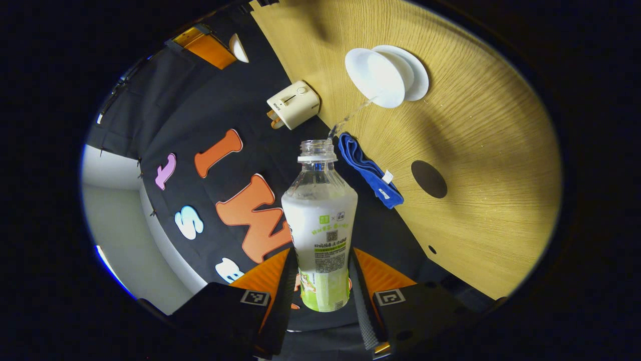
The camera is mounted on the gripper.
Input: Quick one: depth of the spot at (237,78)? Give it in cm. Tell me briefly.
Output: From the lens, the spot at (237,78) is about 49.7 centimetres away.
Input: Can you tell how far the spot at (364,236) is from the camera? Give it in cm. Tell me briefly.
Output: Relative to the camera, the spot at (364,236) sits at a depth of 59.4 centimetres.
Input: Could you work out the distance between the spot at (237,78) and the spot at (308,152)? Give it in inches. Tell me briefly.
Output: The real-world distance between the spot at (237,78) and the spot at (308,152) is approximately 28.7 inches.
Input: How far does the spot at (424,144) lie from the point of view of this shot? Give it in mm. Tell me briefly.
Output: The distance between the lens and the spot at (424,144) is 216 millimetres.
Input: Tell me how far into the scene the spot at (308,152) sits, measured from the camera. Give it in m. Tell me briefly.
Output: From where the picture was taken, the spot at (308,152) is about 0.110 metres away.
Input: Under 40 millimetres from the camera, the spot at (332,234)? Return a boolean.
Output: false
